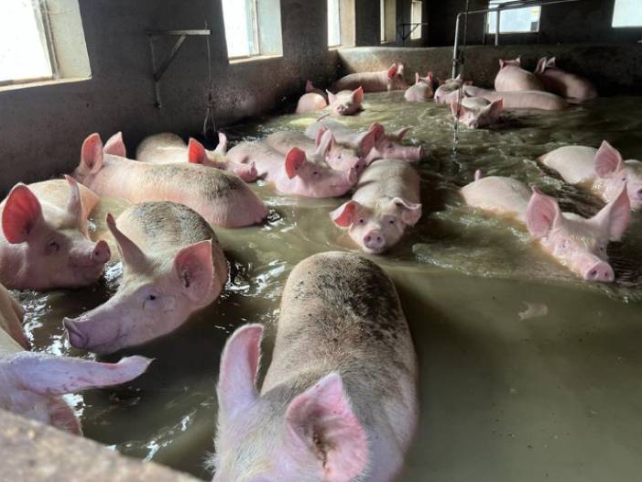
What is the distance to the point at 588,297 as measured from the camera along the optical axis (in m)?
3.16

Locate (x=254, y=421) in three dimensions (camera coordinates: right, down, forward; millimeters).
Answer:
(-176, 475, 1452)

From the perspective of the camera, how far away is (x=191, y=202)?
4.51m

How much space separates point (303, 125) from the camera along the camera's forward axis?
8381mm

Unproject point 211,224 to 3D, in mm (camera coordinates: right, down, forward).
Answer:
(-882, -129, 4414)

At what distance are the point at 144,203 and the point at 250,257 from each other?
34.8 inches

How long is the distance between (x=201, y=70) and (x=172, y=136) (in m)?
1.30

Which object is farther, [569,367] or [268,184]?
[268,184]

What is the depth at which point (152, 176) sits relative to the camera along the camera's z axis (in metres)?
4.82

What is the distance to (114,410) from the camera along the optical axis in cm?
230

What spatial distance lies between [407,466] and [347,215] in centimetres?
233

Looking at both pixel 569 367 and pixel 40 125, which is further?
pixel 40 125

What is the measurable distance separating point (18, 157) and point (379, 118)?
537cm

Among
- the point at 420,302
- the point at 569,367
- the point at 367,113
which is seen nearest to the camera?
the point at 569,367

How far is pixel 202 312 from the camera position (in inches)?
124

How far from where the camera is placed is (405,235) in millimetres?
4182

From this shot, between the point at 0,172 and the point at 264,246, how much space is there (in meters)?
2.52

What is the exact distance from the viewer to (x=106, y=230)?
4.29 metres

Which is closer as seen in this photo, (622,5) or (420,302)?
(420,302)

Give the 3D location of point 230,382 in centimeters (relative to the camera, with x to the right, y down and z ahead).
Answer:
(-25, 39, 153)

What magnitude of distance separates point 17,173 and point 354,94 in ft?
17.8

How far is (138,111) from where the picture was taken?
6.22 metres

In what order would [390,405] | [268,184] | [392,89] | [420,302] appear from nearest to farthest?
[390,405] → [420,302] → [268,184] → [392,89]
